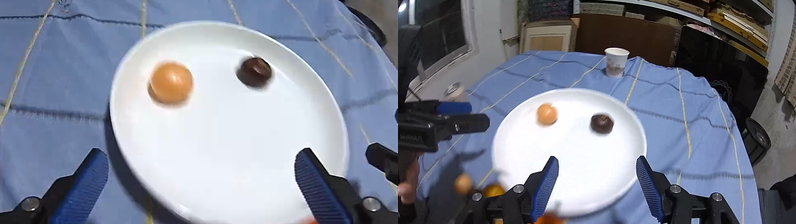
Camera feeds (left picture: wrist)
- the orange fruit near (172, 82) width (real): 44 mm
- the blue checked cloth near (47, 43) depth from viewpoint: 292 mm
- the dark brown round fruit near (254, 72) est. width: 39 mm
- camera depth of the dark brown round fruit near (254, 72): 300 mm
